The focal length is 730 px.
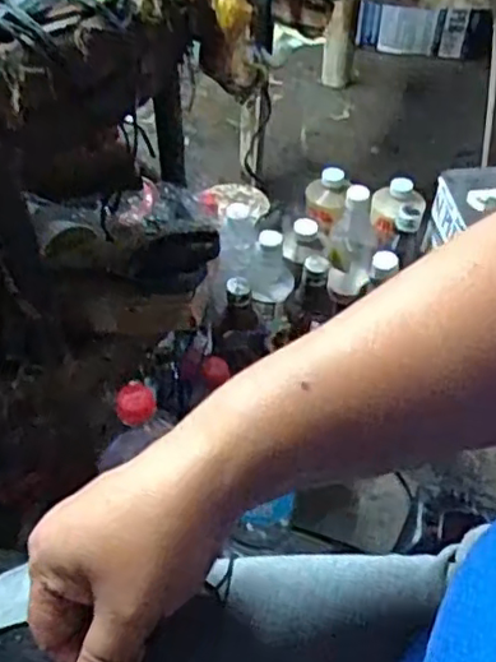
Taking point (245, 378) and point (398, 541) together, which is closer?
point (245, 378)

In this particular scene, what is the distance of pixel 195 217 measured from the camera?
0.751 meters

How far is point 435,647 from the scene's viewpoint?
9.56 inches

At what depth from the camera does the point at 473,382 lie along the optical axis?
284 mm

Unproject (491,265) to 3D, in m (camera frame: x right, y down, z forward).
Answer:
(0.093, -0.025, 0.284)

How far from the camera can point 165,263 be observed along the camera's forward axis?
2.076ft

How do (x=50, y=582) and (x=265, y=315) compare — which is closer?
(x=50, y=582)

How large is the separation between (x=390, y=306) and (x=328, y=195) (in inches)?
30.28

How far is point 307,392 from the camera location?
27.9cm

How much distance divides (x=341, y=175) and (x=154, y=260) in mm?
466

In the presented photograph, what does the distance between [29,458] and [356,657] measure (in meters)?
0.564

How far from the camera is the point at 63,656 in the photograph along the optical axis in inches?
11.57

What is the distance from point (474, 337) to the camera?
279mm

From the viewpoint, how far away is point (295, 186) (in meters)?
1.309

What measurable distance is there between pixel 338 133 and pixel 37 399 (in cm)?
90.3

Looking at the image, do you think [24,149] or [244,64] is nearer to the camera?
[24,149]

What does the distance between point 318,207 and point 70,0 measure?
0.619 metres

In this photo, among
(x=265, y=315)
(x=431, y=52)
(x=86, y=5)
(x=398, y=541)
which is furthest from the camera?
(x=431, y=52)

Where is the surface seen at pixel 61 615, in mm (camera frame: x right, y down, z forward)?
(-76, 116, 290)

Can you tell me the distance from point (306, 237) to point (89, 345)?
16.25 inches

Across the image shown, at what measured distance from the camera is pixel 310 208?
1.049 meters

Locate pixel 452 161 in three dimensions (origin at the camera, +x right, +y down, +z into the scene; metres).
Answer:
(0.357, -0.296, 1.308)

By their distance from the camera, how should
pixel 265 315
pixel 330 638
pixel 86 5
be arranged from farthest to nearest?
pixel 265 315 → pixel 86 5 → pixel 330 638
